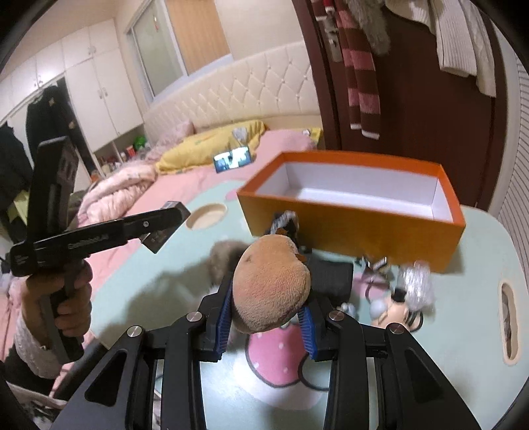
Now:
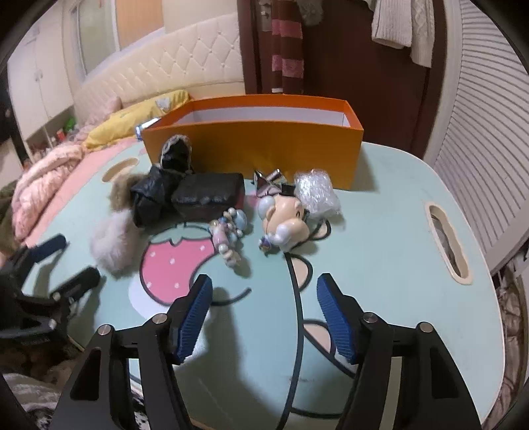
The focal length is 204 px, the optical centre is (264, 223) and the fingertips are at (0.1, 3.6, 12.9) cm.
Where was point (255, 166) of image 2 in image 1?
[360, 247]
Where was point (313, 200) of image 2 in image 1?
[415, 299]
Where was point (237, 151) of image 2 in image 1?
[343, 231]
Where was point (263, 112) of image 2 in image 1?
[357, 174]
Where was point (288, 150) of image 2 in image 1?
[394, 237]
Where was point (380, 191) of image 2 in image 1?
[466, 272]
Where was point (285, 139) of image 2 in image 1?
[392, 227]
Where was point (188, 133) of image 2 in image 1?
[296, 210]
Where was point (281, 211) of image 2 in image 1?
[392, 317]
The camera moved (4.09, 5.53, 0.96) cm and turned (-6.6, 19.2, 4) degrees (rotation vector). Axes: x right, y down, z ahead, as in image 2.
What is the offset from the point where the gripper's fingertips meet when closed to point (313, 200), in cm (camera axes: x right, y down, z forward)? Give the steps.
Same point in image 1: (415, 299)
Lens distortion: too large to triangulate
Depth by eye ≈ 15.6 cm
Right of the camera = (x - centre x) × depth / focal length = (313 - 264) × 15.6 / 204 = 3.7 cm
Down from the camera = (y - centre y) × depth / focal length = (200 - 223) × 15.6 / 204 = -1.8 cm
From the fingertips = (right, down, depth) - fingertips = (3.7, -1.8, 15.6) - (0.1, 3.6, 12.9) = (3.6, -5.4, 2.7) cm
Between the fingers? no
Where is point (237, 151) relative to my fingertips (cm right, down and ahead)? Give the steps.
Same point in image 1: (343, 231)
Lens distortion: too large to triangulate
Depth by eye ≈ 18.7 cm
Right of the camera ≈ -2.6 cm
Down from the camera ≈ -7.0 cm
From the fingertips = (right, down, depth) - fingertips = (-2.6, -7.0, 18.7) - (0.1, 3.6, 12.9) = (-2.7, -10.6, 5.8) cm
Between the fingers? no
